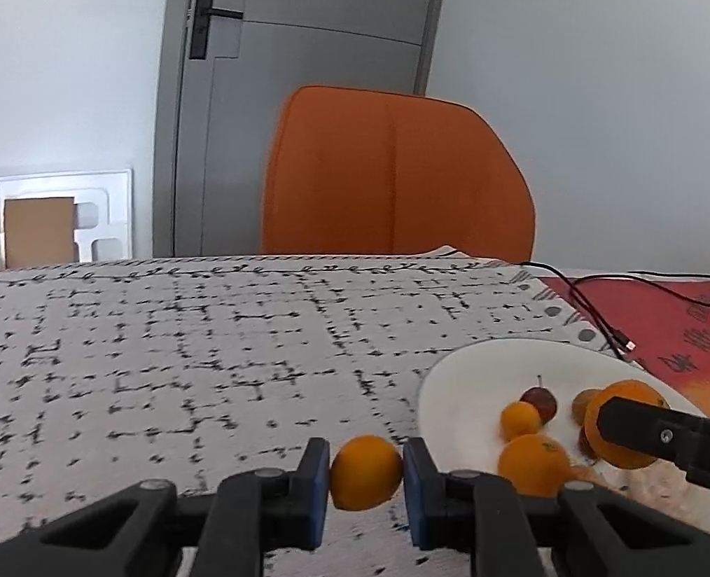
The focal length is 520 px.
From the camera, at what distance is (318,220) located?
2.280 ft

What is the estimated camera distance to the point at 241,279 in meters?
0.446

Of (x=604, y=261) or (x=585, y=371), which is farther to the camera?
(x=604, y=261)

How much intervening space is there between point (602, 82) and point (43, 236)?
1581 millimetres

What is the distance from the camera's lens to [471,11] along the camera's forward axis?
1427 mm

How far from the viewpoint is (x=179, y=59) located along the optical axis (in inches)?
54.83

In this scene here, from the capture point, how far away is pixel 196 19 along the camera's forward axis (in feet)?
4.452

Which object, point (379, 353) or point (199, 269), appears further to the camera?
point (199, 269)

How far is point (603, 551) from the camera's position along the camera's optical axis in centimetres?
6.4

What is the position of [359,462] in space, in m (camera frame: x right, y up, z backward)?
(0.001, -0.043, -0.125)

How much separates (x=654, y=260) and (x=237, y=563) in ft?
3.398

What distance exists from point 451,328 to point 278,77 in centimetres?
135.3

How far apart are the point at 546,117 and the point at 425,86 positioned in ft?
2.097

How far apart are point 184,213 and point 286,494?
5.358 ft

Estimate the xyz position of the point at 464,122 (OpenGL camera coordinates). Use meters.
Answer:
(0.183, 0.284, -0.840)

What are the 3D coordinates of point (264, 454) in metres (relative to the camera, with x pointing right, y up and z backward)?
(-0.048, -0.085, -0.258)

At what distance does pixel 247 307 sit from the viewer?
1.288ft

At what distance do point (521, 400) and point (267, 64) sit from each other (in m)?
1.466

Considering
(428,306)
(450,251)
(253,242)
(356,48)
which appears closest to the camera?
(428,306)

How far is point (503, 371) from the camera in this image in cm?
31.6

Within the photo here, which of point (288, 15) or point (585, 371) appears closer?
point (585, 371)

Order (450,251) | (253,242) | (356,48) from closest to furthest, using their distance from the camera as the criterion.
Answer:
1. (450,251)
2. (356,48)
3. (253,242)

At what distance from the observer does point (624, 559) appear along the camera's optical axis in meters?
0.061
